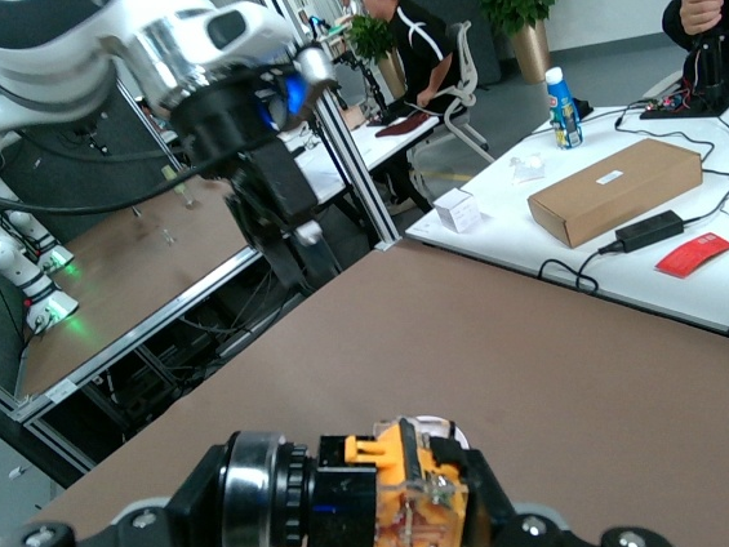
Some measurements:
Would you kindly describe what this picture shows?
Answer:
It shows a robotics workspace with white robot arms, brown-topped tables, a white table holding a cardboard box and other items, and people in the background.
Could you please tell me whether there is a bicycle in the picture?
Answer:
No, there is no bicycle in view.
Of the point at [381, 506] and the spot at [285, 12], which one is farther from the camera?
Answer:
The spot at [285, 12]
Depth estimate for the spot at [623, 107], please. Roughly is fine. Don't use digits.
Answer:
One hundred thirty-nine centimetres
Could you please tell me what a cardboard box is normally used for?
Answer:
It is normally used for packing, storing or shipping things.
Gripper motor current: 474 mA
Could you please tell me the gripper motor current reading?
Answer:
474 mA
